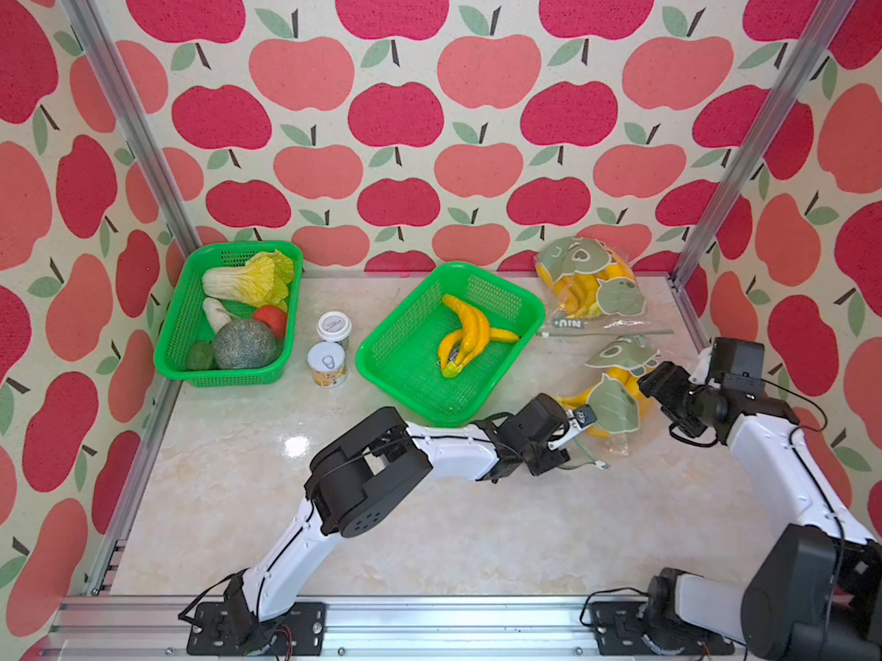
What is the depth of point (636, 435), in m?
0.844
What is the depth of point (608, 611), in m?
0.766
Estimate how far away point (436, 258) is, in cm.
125.0
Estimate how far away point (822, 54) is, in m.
0.835
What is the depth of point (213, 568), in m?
0.816
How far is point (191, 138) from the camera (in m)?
0.998
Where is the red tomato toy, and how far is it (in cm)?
(269, 314), 106.6 cm
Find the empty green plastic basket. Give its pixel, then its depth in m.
(402, 353), 1.077 m
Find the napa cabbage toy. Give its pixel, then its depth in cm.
(265, 280), 108.6 cm
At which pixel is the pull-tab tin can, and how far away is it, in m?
(327, 360), 1.008 m
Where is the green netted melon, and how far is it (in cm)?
(243, 344), 96.0 cm
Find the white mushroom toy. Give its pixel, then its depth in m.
(216, 316), 1.100 m
